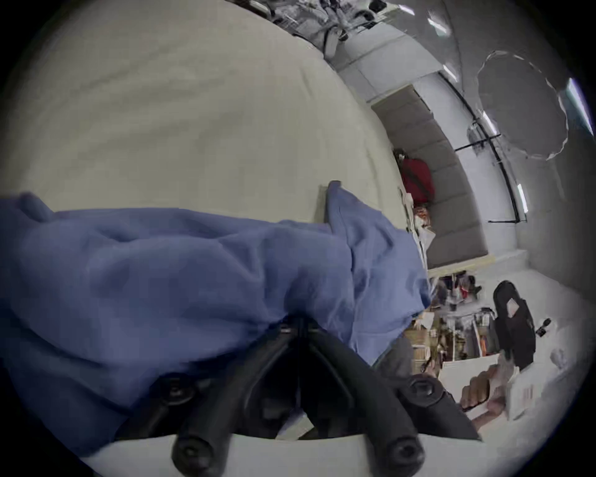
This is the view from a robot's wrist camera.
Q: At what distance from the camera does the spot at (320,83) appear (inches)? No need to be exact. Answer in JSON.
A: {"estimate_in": 12}
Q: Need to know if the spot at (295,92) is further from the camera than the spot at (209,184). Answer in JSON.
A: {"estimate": true}
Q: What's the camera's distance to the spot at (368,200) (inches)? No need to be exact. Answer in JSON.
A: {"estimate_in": 10}
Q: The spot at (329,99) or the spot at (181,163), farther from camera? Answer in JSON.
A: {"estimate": "spot at (329,99)"}
